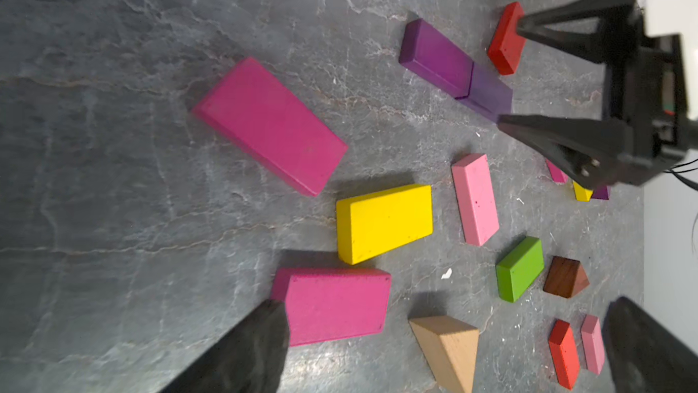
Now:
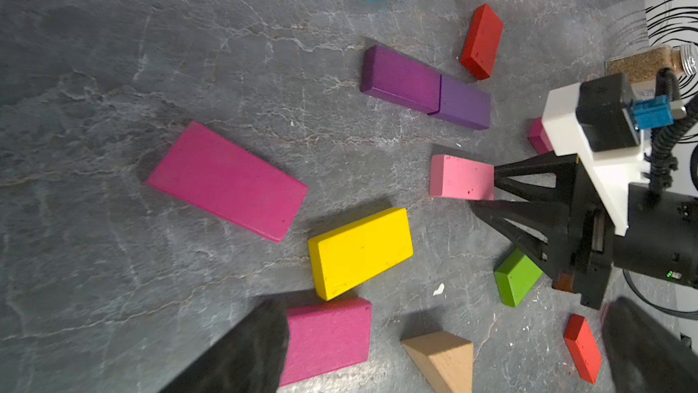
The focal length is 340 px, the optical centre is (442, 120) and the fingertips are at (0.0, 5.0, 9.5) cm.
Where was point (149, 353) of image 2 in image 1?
[175, 290]
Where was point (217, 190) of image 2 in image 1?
[263, 131]
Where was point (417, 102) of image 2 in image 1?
[449, 83]
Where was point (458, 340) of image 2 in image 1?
[464, 325]
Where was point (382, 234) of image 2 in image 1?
[406, 207]
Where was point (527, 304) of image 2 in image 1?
[521, 303]
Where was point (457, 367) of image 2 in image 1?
[463, 351]
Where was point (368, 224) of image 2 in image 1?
[395, 194]
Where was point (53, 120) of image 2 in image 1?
[110, 27]
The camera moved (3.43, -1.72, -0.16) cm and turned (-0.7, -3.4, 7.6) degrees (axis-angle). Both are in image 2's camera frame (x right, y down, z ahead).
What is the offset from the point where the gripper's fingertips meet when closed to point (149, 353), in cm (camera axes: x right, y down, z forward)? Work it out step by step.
Match in image 1: (175, 290)
Lens distortion: small
Corrected for the turn = (175, 290) rotated by (0.7, 3.4, -7.6) degrees = (231, 309)
Parallax in x = 231 - 149 = 82 px
Pixels from centre = 231 - 442 = -211 px
Depth = (focal length * move right - pixels from centre * move ahead) / parallax = (340 * 3.43 - (-211) * (-0.16)) / 82 = (1166.2 - 33.76) / 82 = 1132.44 / 82 = 13.8 cm
Right of the camera: about -11.9 cm
Down from the camera: about 8.8 cm
Offset = (right, down, depth) - fingertips = (-11.9, 8.8, 13.8) - (0.0, 5.0, 9.5) = (-11.9, 3.8, 4.3) cm
Is that point where the fingertips would close? no
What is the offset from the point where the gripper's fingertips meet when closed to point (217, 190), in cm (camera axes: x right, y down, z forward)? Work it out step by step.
Match in image 1: (263, 131)
Lens distortion: small
Corrected for the turn = (263, 131) rotated by (0.7, 3.4, -7.6) degrees = (291, 148)
Parallax in x = 291 - 217 = 74 px
Pixels from centre = 291 - 442 = -151 px
Depth = (focal length * move right - pixels from centre * move ahead) / parallax = (340 * 3.43 - (-151) * (-0.16)) / 74 = (1166.2 - 24.16) / 74 = 1142.04 / 74 = 15.4 cm
Right of the camera: about -10.2 cm
Down from the camera: about 3.0 cm
Offset = (right, down, depth) - fingertips = (-10.2, 3.0, 15.4) - (0.0, 5.0, 9.5) = (-10.2, -2.0, 5.9) cm
Is that point where the fingertips would close? no
